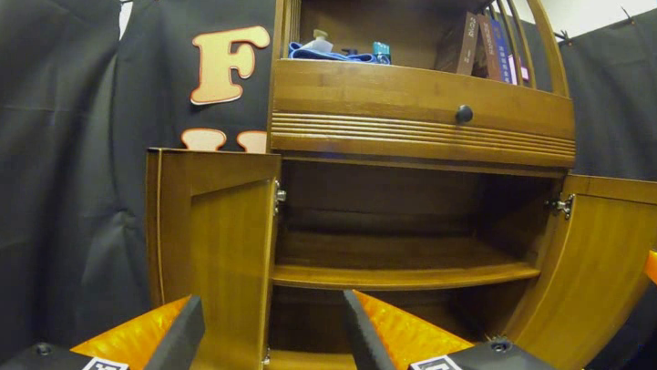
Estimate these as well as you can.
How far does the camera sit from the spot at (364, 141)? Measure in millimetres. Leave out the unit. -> 426
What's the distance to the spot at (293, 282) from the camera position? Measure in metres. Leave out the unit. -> 0.475
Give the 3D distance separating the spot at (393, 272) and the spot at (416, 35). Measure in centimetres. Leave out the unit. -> 77.2
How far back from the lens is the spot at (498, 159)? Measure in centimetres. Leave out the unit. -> 44.1
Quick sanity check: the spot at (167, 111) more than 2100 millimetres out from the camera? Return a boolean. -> false
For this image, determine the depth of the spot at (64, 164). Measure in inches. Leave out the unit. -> 23.1
